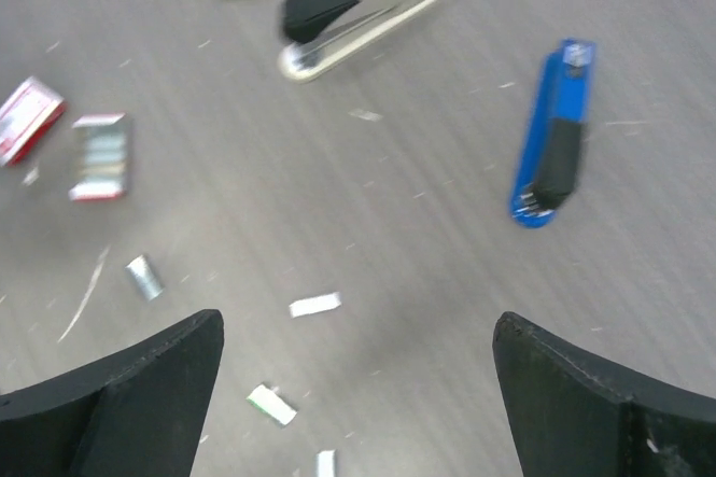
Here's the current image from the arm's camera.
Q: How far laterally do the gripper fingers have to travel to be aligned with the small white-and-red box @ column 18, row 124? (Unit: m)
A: Estimate: 0.288m left.
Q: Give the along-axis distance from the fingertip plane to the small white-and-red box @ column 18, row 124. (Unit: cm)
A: About 26.0cm along the axis.
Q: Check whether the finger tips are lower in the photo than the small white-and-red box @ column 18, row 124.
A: Yes.
